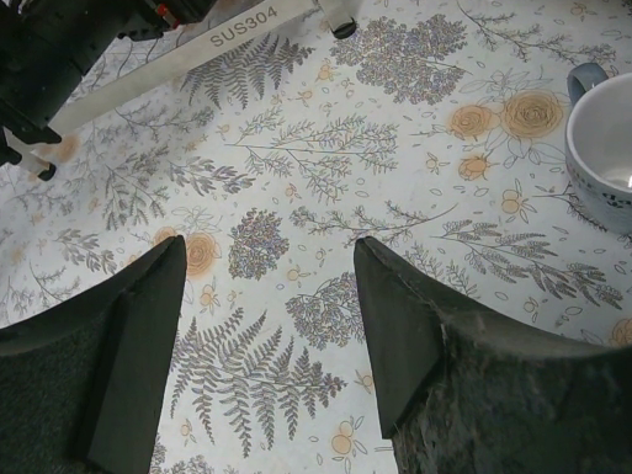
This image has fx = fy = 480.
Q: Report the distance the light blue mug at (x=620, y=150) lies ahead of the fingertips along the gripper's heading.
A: Roughly 11.5 cm.
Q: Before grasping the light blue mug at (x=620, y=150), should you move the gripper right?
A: Yes.
